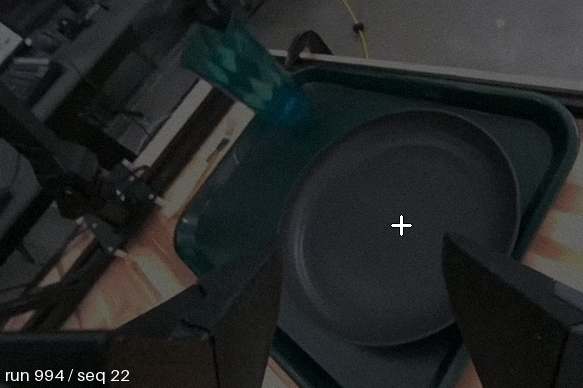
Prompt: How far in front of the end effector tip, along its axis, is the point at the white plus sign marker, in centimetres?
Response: Close to 26.1 centimeters.

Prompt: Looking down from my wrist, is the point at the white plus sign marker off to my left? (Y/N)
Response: N

